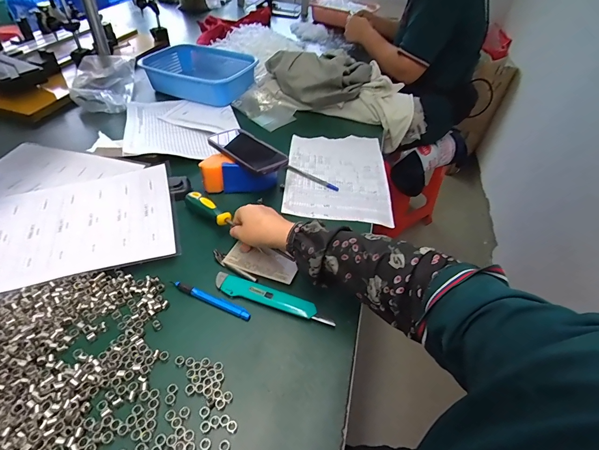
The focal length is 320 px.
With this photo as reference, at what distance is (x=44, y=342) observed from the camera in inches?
15.19

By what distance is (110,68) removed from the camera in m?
0.906

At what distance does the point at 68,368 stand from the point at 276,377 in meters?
0.238

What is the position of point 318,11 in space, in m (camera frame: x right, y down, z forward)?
(0.097, -1.076, 1.625)

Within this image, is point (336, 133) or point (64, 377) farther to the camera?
point (336, 133)

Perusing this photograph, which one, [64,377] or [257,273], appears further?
[257,273]

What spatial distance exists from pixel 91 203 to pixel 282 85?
1.824 feet

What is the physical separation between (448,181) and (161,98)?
178.5cm

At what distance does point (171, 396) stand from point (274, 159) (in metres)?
0.398

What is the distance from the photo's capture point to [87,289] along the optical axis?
0.438 meters

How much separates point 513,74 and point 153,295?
2.734m

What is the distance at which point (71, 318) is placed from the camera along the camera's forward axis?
0.411 m

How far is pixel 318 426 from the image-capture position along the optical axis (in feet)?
1.158

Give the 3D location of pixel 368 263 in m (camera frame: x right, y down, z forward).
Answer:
(0.078, 0.044, 0.366)

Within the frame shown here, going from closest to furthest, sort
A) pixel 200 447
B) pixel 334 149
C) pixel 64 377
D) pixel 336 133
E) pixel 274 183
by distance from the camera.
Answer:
1. pixel 200 447
2. pixel 64 377
3. pixel 274 183
4. pixel 334 149
5. pixel 336 133

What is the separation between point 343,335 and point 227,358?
0.151 m

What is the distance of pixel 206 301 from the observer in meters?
0.446

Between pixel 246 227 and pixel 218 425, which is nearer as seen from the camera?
pixel 218 425

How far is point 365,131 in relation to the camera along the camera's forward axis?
863 millimetres

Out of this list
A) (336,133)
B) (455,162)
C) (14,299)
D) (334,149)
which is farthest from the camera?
(455,162)

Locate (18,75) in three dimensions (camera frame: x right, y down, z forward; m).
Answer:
(-0.678, -0.360, 0.778)

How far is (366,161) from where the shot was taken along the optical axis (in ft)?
2.389

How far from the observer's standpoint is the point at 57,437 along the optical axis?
32.4 centimetres
